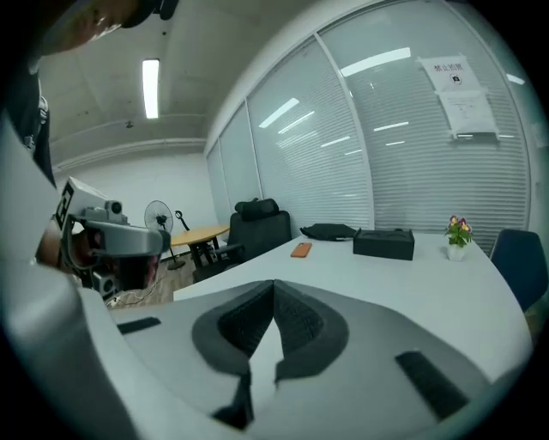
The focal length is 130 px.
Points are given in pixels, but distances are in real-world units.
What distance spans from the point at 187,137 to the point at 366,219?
12.697 feet

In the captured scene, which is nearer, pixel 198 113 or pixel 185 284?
pixel 185 284

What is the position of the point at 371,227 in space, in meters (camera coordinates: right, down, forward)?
(0.584, 0.052, 0.671)

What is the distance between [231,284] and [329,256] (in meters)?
0.421

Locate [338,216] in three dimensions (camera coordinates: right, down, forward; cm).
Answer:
(44.3, -1.2, 84.7)

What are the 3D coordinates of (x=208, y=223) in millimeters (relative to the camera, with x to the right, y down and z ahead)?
(-1650, 109, 3033)

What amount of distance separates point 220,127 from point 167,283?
8.988ft

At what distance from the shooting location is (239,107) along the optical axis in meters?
1.392

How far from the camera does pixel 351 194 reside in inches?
29.32

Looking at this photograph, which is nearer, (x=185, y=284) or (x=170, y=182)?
(x=185, y=284)

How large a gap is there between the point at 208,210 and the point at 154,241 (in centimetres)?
331.9

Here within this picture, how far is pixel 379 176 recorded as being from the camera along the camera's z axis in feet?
1.958

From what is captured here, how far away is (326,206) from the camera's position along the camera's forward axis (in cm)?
90.2

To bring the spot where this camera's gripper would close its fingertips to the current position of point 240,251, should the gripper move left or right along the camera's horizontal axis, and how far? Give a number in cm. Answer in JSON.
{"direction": "left", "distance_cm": 27.7}

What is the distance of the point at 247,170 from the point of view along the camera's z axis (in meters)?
1.558

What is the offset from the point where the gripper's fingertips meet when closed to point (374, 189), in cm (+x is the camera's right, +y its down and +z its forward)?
(58.8, -22.3, 53.1)

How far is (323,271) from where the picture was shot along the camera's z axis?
1.417ft

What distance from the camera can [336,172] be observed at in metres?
0.781

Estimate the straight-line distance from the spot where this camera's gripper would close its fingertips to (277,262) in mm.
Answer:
481

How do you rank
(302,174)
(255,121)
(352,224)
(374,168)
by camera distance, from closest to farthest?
1. (374,168)
2. (352,224)
3. (302,174)
4. (255,121)

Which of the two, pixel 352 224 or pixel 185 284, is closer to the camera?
pixel 352 224

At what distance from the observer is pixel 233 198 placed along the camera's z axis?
6.766 feet

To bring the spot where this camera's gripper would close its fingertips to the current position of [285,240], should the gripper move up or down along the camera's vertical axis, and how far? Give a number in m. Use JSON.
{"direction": "down", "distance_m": 0.130}

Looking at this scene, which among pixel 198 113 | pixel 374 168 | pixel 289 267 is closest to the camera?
pixel 289 267

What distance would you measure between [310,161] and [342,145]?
268 mm

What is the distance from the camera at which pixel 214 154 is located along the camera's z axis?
241.3 centimetres

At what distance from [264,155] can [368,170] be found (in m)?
0.986
